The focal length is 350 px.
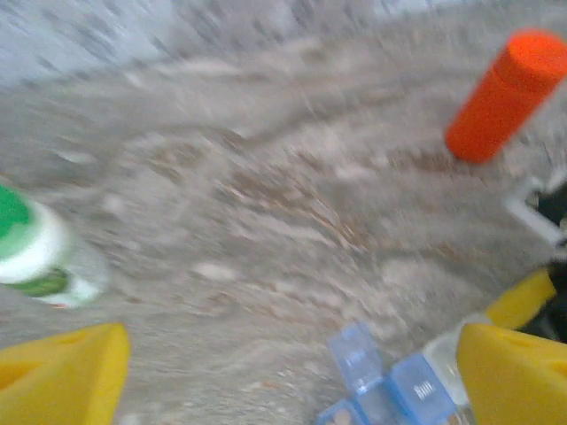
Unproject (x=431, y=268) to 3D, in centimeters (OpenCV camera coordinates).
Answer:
(11.9, 4.6, 28.8)

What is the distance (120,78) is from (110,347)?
37.0 centimetres

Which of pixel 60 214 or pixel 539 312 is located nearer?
pixel 539 312

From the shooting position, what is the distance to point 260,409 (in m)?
0.23

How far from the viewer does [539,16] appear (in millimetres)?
467

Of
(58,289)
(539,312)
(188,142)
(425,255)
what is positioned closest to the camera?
(539,312)

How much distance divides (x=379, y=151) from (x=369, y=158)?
13 millimetres

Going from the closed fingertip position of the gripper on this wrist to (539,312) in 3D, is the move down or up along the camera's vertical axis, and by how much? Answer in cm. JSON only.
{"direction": "down", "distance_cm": 2.0}

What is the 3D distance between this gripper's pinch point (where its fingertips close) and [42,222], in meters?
0.18

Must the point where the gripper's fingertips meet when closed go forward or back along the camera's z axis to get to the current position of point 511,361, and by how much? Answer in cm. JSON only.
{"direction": "back", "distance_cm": 2.1}

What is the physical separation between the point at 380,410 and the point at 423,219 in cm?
16.0

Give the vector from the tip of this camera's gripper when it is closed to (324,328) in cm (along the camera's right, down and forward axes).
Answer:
(2.6, 5.2, 16.9)

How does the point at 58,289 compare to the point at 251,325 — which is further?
the point at 251,325

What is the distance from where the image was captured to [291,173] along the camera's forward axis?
12.87 inches

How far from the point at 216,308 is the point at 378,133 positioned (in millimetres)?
232

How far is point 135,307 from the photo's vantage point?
263mm

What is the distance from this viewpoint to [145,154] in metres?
0.33

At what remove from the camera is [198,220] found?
300mm

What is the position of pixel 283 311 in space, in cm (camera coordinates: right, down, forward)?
(-0.4, 7.5, 26.7)

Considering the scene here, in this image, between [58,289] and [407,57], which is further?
[407,57]

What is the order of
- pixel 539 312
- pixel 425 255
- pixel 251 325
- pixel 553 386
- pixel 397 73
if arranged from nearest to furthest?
pixel 553 386
pixel 539 312
pixel 251 325
pixel 425 255
pixel 397 73

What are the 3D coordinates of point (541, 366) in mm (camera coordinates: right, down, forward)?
(49, 30, 66)

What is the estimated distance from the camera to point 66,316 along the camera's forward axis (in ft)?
0.84

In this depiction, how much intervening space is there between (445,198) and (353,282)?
123 millimetres

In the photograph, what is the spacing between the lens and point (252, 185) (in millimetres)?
319

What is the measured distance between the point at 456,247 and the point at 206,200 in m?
0.22

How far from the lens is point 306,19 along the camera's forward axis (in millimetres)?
420
